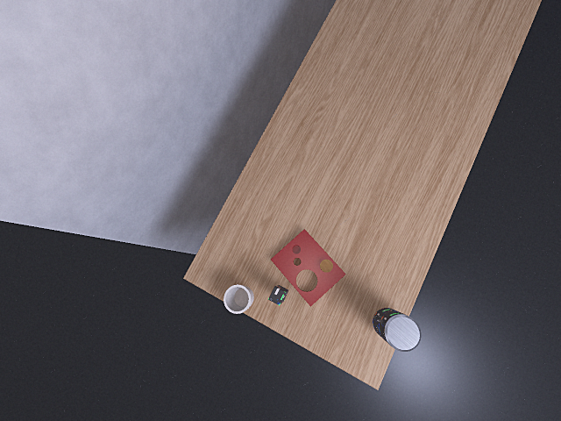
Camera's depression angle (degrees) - 76 degrees
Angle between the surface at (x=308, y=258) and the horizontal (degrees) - 0 degrees
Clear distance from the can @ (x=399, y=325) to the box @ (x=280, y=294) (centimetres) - 20.1 cm
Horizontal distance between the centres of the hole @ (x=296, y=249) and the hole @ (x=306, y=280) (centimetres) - 7.6 cm
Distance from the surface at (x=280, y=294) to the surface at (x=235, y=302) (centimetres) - 14.9 cm
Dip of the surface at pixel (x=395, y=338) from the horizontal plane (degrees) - 1 degree
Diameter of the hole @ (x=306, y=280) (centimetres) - 5.2 cm
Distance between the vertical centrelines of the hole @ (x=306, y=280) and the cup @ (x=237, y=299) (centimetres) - 15.9 cm
